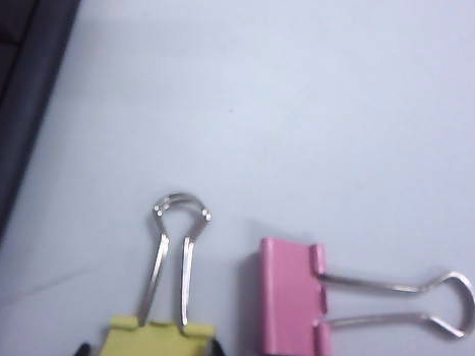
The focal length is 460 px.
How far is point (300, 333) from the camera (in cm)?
9.9
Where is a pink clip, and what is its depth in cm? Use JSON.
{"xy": [295, 329], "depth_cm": 9.9}
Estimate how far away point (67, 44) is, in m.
0.151
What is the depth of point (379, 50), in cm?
13.1
